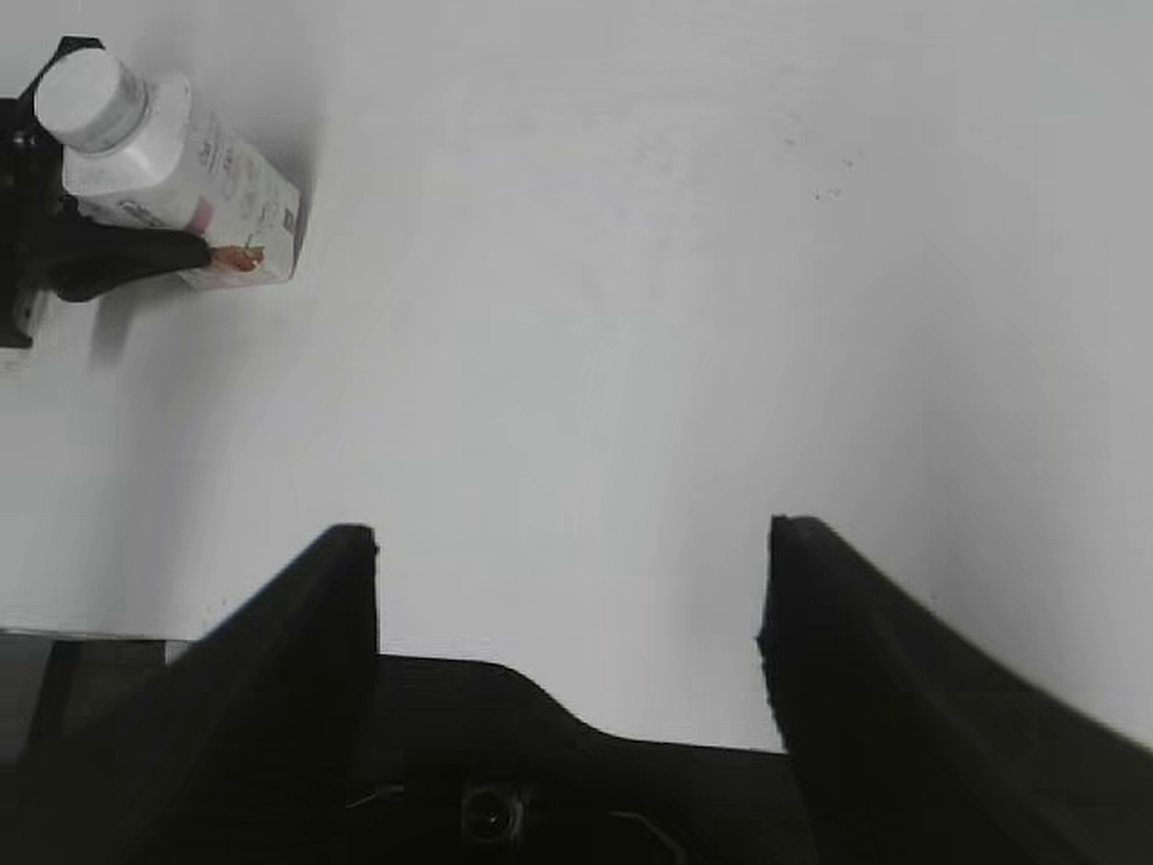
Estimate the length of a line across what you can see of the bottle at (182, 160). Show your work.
True span ~ 6.3 cm
Edge pixels: (117, 224), (222, 121)
Span in pixels = sqrt((222 - 117)**2 + (224 - 121)**2) = 147 px
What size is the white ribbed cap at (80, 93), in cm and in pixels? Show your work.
True span ~ 4.1 cm
Edge pixels: (51, 67), (129, 136)
Span in pixels = sqrt((129 - 51)**2 + (136 - 67)**2) = 104 px
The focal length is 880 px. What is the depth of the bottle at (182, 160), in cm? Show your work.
Distance = focal length * true span / span in pixels = 880 * 6.3 / 147 = 37.7 cm
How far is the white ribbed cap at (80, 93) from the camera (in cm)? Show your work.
Distance = focal length * true span / span in pixels = 880 * 4.1 / 104 = 34.7 cm
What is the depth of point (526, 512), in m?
0.378
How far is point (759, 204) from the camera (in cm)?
40.4
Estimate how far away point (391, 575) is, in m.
0.383
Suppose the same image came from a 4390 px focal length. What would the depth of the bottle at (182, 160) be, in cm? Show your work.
Distance = focal length * true span / span in pixels = 4390 * 6.3 / 147 = 188.1 cm
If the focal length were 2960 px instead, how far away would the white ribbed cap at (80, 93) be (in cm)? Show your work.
Distance = focal length * true span / span in pixels = 2960 * 4.1 / 104 = 116.7 cm
